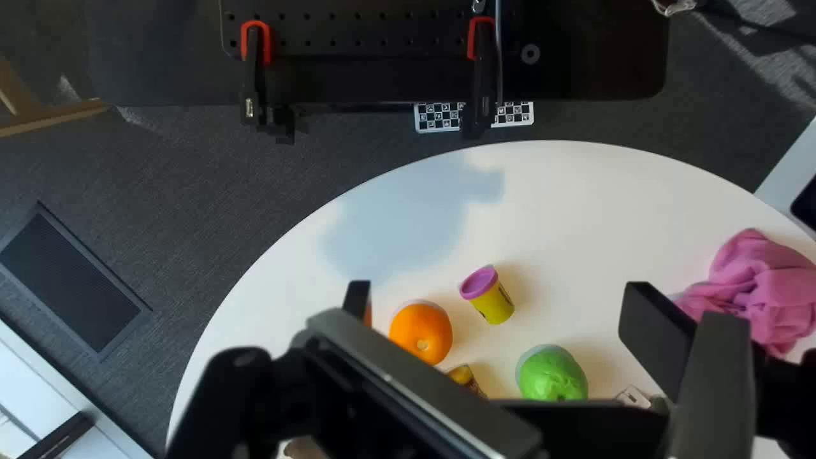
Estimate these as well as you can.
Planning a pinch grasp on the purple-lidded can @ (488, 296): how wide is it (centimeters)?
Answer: 4.1 cm, roughly.
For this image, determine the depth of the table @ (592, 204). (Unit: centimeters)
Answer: It's about 55.5 cm away.
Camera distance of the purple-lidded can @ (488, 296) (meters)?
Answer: I'd say 0.535 m.
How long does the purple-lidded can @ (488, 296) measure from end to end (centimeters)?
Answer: I'd guess 6.8 cm.
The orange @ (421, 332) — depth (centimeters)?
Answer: 53.8 cm or so.
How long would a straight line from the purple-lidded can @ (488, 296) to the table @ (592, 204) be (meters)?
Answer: That's roughly 0.166 m.
